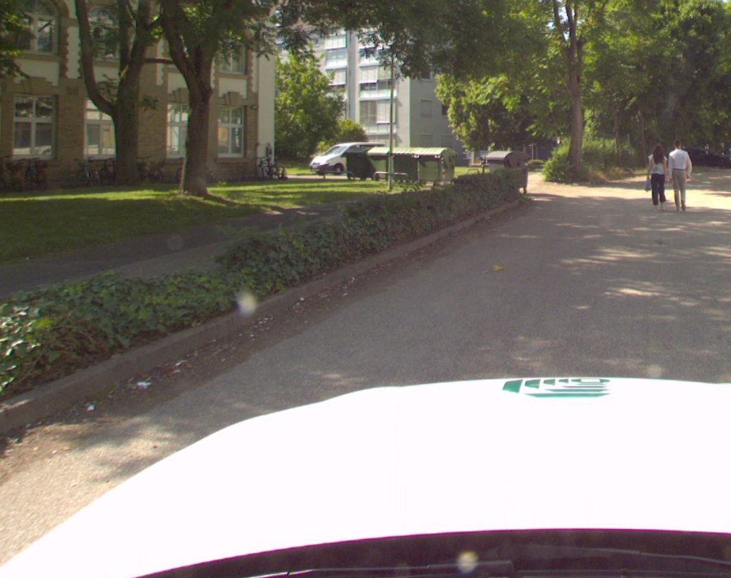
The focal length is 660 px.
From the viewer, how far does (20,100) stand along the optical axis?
26.2 metres

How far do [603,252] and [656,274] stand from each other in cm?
170

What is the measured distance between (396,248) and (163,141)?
2185 cm

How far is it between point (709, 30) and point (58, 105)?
3070 centimetres

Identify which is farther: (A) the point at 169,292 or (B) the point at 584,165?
(B) the point at 584,165

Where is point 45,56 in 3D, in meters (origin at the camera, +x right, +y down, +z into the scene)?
(-10.92, -8.21, 25.87)

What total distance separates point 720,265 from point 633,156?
30.4 m

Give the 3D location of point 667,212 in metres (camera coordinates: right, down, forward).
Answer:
(7.08, -1.55, 14.62)

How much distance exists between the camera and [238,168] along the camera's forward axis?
3095 centimetres

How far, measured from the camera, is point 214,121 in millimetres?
30693

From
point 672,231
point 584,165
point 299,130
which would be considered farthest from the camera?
point 299,130

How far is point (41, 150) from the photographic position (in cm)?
2727

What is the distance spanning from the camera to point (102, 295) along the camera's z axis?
17.2ft

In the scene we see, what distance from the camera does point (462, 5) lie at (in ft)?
39.3

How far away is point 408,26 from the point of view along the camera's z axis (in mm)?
9149

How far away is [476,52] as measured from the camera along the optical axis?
11.9 m

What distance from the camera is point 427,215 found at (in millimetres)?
10630

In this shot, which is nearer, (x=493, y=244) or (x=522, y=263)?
(x=522, y=263)

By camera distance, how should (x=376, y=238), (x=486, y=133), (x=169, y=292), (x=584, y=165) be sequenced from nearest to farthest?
(x=169, y=292)
(x=376, y=238)
(x=584, y=165)
(x=486, y=133)

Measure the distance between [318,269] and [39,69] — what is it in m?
22.3

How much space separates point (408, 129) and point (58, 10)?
34111 millimetres

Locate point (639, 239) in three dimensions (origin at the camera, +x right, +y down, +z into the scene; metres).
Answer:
(4.51, -0.65, 10.48)

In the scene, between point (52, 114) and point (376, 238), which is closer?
point (376, 238)
